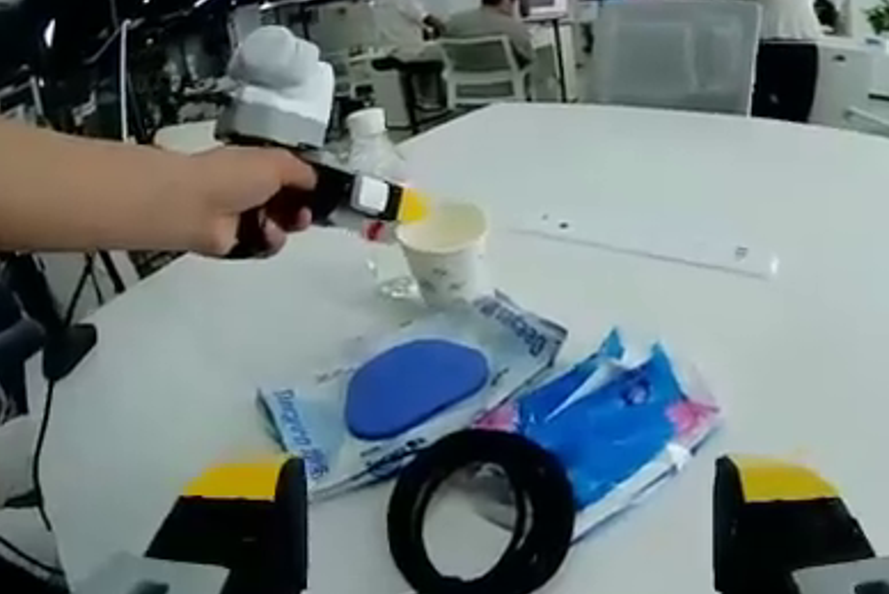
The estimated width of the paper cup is seven centimetres.
